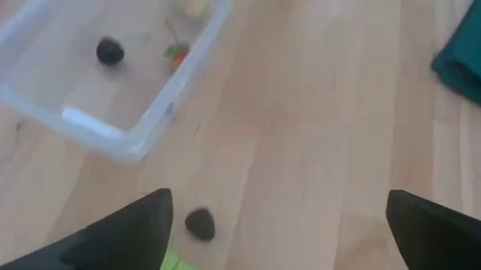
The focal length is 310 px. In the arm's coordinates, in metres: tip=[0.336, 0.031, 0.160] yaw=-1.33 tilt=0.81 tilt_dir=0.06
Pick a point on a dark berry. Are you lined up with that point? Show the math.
Dark berry: at (109, 51)
Spot straight below the gripper: (219, 261)
Offset right in the image ~ -0.114 m
Offset up in the image ~ 0.185 m
Image right, in the arm's axes = (cos(yaw), sin(yaw)) = (cos(-1.33), sin(-1.33)) = (0.238, -0.971)
Image up, in the arm's axes = (-sin(yaw), cos(yaw)) = (0.971, 0.238)
Move = offset right * image right + offset up * image up = -0.114 * (0.238, -0.971) + 0.185 * (0.971, 0.238) = (0.153, 0.155) m
Target = tip + move = (0.336, 0.031) + (0.153, 0.155) = (0.489, 0.186) m
Distance to move = sqrt(0.153**2 + 0.155**2) = 0.218 m
Lined up (within 0.02 m)? 0.218 >= 0.02, so no
